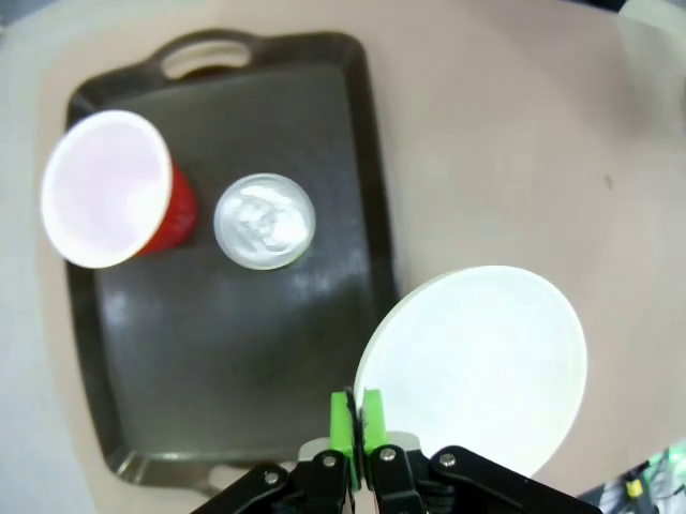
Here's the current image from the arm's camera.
Camera distance of the tray at pixel (247, 354)?
(A) 27 inches (B) 57 inches (C) 12 inches
C
camera-to-spot at (595, 479) minus camera-to-cup at pixel (113, 192)?
(A) 11 inches (B) 6 inches (C) 2 inches (D) 4 inches
B
Is the can at pixel (265, 221) nearer to the camera than the spot at (635, 222), or the other way round?
(A) the spot at (635, 222) (B) the can at pixel (265, 221)
B
Which has more distance from the camera: the spot at (53, 484) or the spot at (594, 207)?
(A) the spot at (594, 207) (B) the spot at (53, 484)
A
